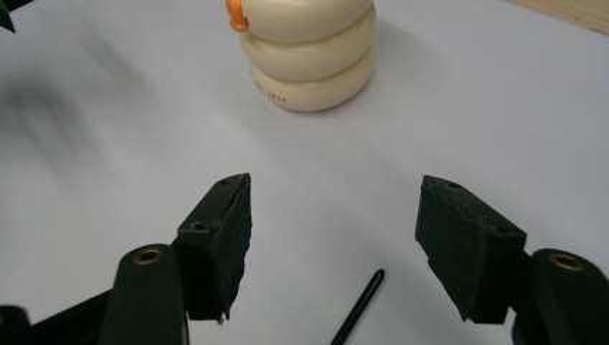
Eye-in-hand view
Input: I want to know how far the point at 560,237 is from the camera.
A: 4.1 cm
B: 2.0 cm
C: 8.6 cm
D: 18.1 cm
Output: D: 18.1 cm
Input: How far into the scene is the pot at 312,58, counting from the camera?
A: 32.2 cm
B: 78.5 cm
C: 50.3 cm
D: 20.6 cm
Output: D: 20.6 cm
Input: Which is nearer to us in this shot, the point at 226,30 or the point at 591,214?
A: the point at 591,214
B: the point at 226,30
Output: A: the point at 591,214
